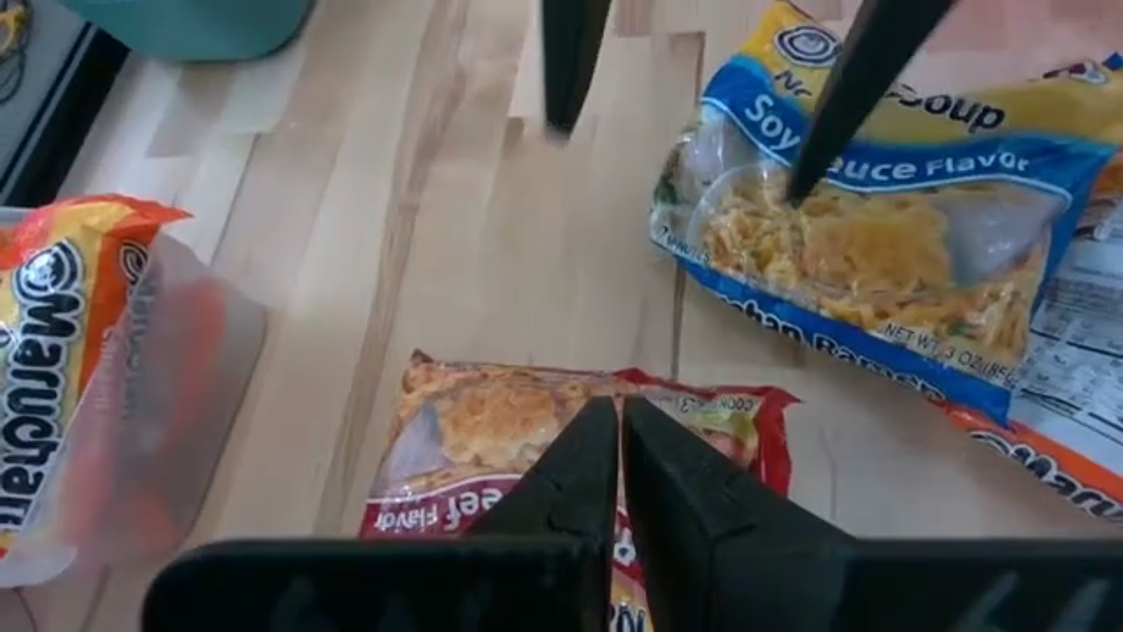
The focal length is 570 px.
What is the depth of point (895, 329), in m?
0.156
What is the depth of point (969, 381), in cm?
14.6
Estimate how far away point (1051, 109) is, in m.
0.155
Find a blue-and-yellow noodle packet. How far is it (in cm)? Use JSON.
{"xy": [890, 272], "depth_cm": 15.8}
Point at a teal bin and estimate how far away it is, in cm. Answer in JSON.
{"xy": [172, 28], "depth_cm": 29.4}
